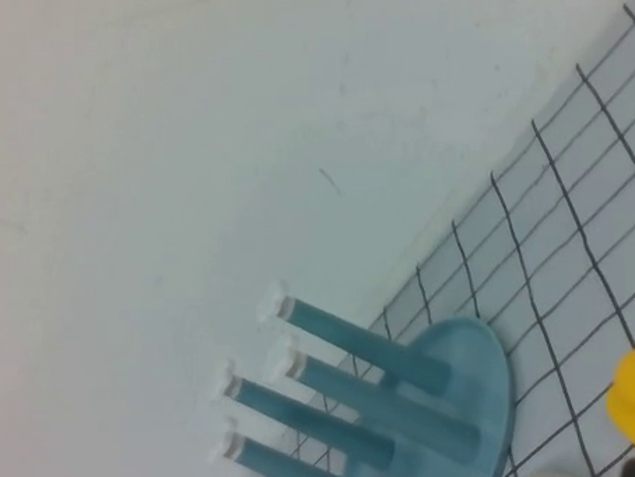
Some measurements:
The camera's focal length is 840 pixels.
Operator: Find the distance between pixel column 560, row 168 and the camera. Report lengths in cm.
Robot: Roughly 51.5 centimeters from the viewpoint.
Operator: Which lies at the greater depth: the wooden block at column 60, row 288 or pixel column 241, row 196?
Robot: I can't see the wooden block here.
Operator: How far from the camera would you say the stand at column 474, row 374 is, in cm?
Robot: Close to 48.3 centimeters.
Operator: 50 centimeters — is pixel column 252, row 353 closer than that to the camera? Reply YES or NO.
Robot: NO
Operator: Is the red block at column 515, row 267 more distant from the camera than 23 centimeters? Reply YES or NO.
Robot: I don't see any red block in this image.
